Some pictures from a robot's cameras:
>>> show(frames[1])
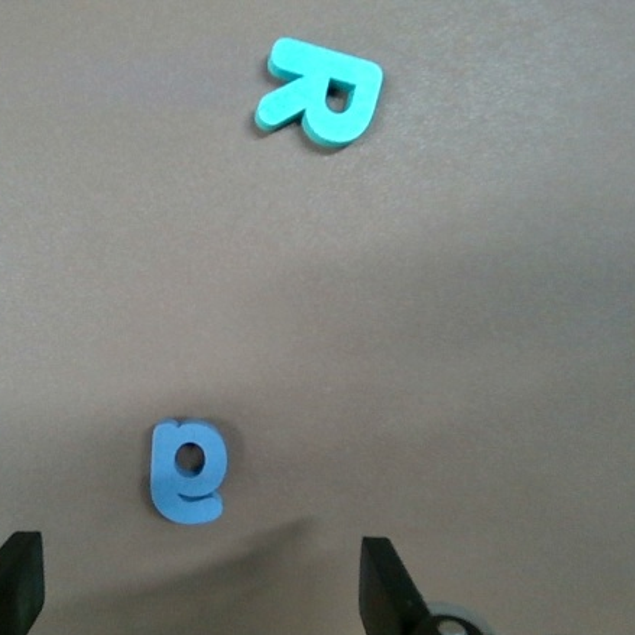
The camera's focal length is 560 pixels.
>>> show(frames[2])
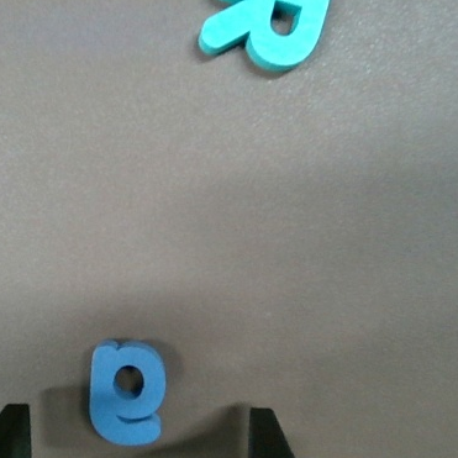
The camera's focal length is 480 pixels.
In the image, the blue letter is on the left.
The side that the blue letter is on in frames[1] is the left.
